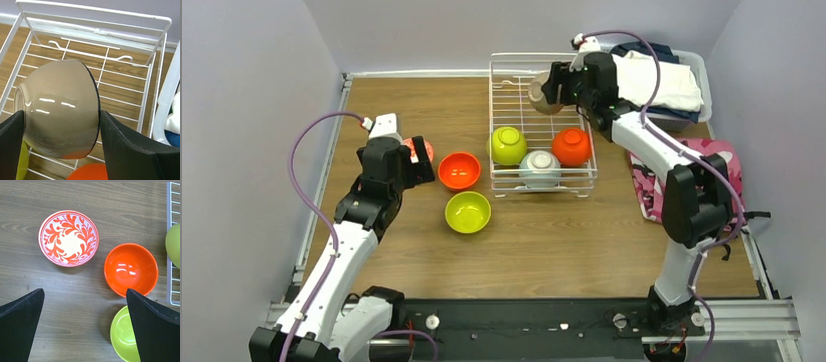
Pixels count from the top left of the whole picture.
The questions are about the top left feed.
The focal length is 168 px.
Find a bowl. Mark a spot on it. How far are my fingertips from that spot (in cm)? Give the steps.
Where the fingertips would meet: at (62, 114), depth ≈ 14.9 cm
Bowl: at (58, 107), depth ≈ 14.1 cm
Ahead = object depth - fingertip depth = 14.1 - 14.9 = -0.8 cm
Right of the fingertips ≈ -0.3 cm
Down from the fingertips ≈ -0.7 cm
Distance = √(ahead² + right² + down²) = √((-0.8)² + (-0.3)² + (-0.7)²) = 1.1 cm
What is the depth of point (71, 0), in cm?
35.8
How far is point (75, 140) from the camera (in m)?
0.147
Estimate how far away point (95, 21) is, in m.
0.279
